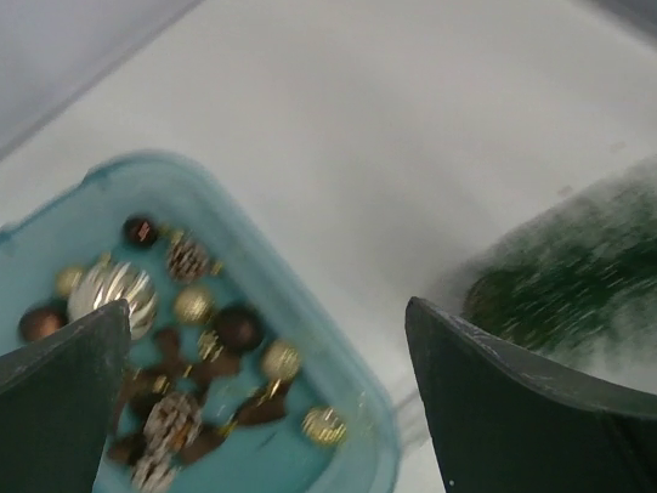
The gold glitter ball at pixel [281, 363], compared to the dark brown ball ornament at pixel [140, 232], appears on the right side in the image.
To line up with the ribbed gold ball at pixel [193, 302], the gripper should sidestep left.
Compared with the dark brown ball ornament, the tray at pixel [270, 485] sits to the right in the photo.
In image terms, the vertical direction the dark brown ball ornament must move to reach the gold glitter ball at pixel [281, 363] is down.
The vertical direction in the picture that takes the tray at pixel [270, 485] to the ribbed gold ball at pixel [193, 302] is up.
